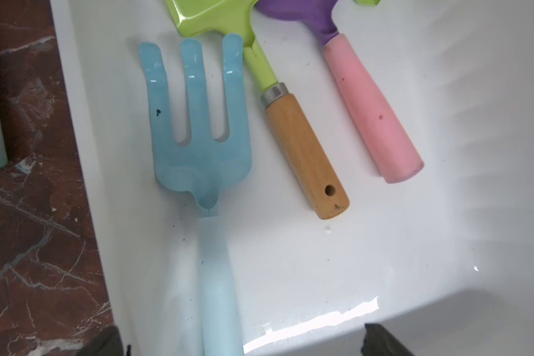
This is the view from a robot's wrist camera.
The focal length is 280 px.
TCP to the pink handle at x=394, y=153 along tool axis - 11 centimetres
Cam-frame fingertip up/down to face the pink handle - up
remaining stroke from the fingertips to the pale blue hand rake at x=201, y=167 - 11 centimetres
